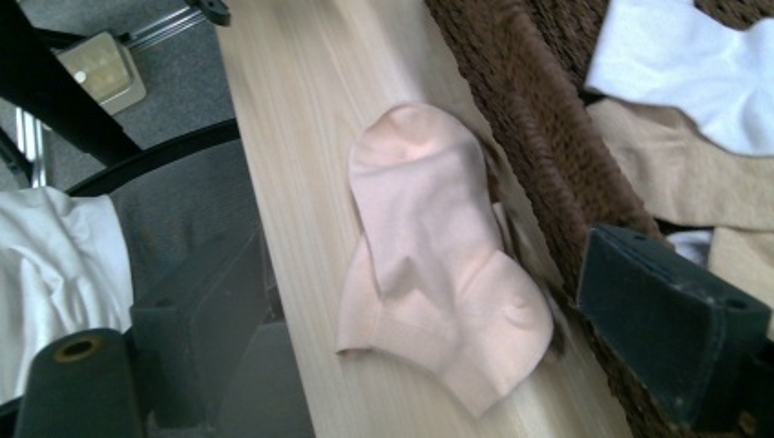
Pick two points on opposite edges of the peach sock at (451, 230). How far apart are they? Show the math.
Real size ≈ 15.4 cm
Endpoints: (441, 379), (459, 123)
Apparent size = √((459 - 441)² + (379 - 123)²) = 257 px
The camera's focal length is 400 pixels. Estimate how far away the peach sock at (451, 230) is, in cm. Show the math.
Depth = focal length × real size / apparent size = 400 × 15.4 / 257 = 24.0 cm
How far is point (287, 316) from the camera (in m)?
0.242
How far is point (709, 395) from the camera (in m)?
0.063
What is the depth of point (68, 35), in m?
1.191
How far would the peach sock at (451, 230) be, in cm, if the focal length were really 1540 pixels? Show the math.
Depth = focal length × real size / apparent size = 1540 × 15.4 / 257 = 92.3 cm
